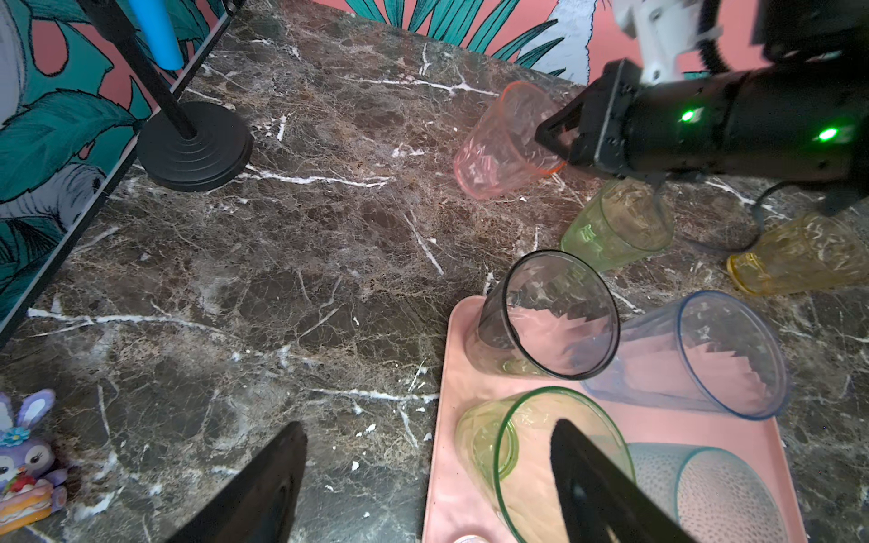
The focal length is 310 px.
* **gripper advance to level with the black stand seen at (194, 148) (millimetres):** 299
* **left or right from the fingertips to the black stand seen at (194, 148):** left
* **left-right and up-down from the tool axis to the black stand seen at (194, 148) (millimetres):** left by 252, then up by 41
